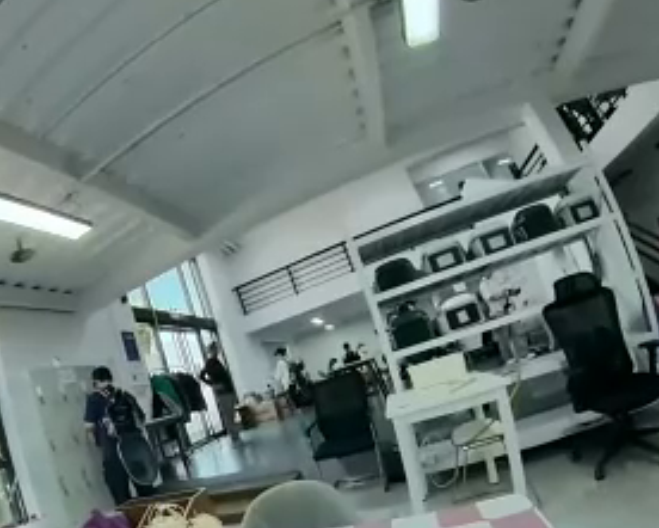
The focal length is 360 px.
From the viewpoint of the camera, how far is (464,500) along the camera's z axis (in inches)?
80.05

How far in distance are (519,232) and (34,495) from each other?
461.4 cm

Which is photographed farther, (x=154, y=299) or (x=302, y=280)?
(x=302, y=280)

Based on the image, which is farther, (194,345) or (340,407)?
(194,345)

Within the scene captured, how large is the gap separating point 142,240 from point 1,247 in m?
1.428

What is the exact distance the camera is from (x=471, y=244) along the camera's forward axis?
9.256ft

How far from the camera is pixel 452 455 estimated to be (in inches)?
95.99

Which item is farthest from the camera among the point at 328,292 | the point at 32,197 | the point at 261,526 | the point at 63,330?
the point at 328,292

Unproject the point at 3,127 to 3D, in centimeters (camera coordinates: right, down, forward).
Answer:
(-171.2, -93.6, 155.3)

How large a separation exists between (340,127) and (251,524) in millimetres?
3146

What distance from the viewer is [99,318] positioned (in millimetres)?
4076

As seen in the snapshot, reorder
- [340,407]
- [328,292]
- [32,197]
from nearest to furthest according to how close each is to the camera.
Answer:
[32,197], [340,407], [328,292]

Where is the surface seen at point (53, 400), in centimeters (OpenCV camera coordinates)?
(-241.3, 111.0, 240.3)

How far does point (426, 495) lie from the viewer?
7.400 feet

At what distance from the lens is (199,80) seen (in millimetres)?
2160

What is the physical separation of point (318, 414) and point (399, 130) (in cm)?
263.0

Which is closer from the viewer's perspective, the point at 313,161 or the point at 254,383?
the point at 313,161

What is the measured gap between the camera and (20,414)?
221.4 cm

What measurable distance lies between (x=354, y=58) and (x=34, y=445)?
3956mm

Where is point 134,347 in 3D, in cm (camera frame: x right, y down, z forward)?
(-258.8, 104.2, 430.2)

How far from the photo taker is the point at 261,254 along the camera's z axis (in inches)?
225.68

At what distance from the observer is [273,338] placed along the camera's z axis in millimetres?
5553

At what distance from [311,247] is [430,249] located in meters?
3.069
